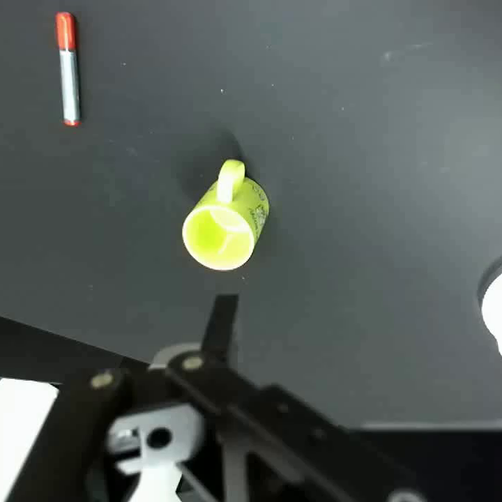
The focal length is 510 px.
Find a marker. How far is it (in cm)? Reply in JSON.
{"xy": [73, 107], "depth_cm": 63.9}
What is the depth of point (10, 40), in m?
0.617
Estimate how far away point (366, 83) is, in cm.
57.6
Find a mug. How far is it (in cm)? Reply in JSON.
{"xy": [234, 211], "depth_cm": 58.5}
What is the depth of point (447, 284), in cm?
69.7
